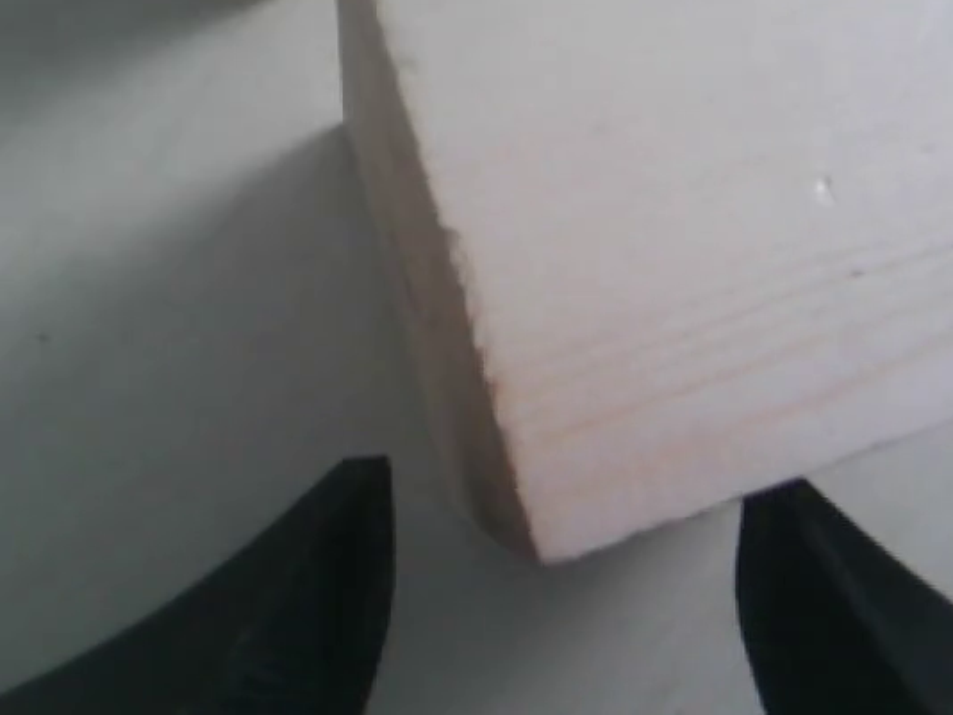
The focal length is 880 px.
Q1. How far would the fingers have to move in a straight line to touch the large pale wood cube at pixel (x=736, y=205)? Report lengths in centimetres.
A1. About 5.2 cm

